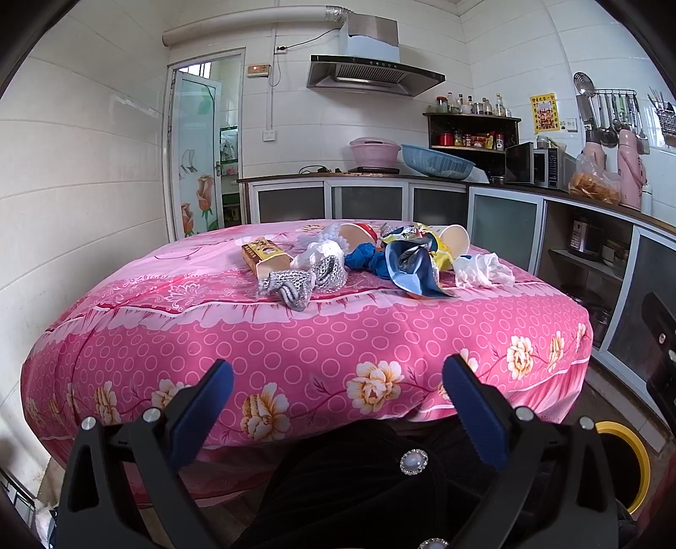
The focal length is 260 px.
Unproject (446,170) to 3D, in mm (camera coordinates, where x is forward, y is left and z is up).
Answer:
(1414, -683, 732)

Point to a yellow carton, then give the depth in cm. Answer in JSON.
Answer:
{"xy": [265, 256], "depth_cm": 34.0}

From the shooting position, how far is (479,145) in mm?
1703

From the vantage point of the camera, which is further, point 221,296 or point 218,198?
point 218,198

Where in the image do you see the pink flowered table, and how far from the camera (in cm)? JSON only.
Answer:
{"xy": [295, 350], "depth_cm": 20.7}

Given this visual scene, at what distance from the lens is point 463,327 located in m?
0.232

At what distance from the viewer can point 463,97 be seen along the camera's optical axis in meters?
1.688

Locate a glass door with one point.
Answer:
(198, 156)

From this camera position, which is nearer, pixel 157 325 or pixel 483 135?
pixel 157 325

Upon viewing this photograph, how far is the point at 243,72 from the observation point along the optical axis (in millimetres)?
1399

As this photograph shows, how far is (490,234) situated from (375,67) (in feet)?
4.266

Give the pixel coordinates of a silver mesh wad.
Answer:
(302, 280)

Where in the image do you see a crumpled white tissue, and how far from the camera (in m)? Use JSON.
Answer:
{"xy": [484, 270], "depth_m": 0.304}

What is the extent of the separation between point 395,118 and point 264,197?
132.0 centimetres

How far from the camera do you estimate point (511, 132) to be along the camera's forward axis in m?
1.449

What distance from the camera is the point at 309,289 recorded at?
0.898 feet

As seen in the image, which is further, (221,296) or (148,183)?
(148,183)

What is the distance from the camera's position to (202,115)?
1.789 metres

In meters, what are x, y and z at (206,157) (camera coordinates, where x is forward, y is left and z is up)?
(2.007, 1.238, 1.224)

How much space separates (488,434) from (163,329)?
0.906ft

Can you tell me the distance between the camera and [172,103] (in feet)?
4.655

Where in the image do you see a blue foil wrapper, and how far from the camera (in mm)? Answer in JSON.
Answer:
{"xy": [412, 270], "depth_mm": 272}

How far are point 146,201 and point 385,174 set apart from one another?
168.1 cm
